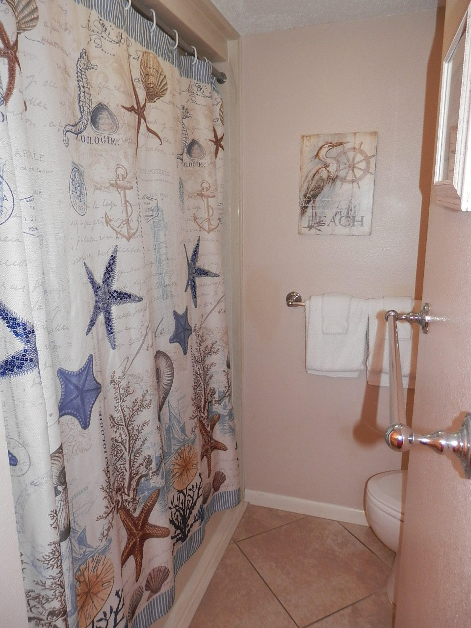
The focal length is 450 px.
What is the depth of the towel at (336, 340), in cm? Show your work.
Endpoints: (336, 294), (336, 377)
True size ≈ 35.8 cm
Size in the image = 377 − 294 = 83 px
Distance = focal length × true size ÷ size in the image = 450 × 35.8 ÷ 83 = 194.1 cm
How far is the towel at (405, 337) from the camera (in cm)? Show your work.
Endpoints: (393, 297), (388, 387)
True size ≈ 37.5 cm
Size in the image = √((393 − 388)² + (387 − 297)²) = 90 px
Distance = focal length × true size ÷ size in the image = 450 × 37.5 ÷ 90 = 187.5 cm
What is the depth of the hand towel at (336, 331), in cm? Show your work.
Endpoints: (336, 294), (336, 377)
True size ≈ 35.8 cm
Size in the image = 377 − 294 = 83 px
Distance = focal length × true size ÷ size in the image = 450 × 35.8 ÷ 83 = 194.1 cm
